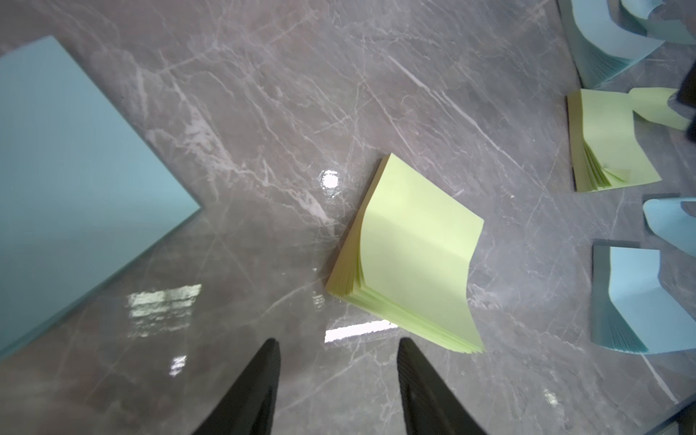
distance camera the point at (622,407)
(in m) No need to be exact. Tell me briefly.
Approximately 0.21 metres.
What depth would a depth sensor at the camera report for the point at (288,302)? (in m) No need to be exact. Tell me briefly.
Depth: 0.12 metres.
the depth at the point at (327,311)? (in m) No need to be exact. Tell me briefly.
It's 0.13 metres away.
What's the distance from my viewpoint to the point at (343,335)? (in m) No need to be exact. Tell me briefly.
It's roughly 0.13 metres from the lens.
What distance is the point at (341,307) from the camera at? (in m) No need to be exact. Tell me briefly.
Approximately 0.13 metres.
